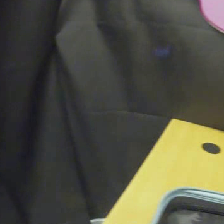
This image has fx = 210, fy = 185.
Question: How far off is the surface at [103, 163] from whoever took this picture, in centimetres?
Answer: 80.6 centimetres

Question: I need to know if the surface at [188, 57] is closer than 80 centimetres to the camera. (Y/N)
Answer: Y

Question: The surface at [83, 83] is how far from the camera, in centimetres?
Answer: 67.8 centimetres

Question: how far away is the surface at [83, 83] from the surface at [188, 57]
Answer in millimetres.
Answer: 345 millimetres

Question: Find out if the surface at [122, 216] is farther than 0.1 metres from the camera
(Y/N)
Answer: Y

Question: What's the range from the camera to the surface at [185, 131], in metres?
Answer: 0.559 metres

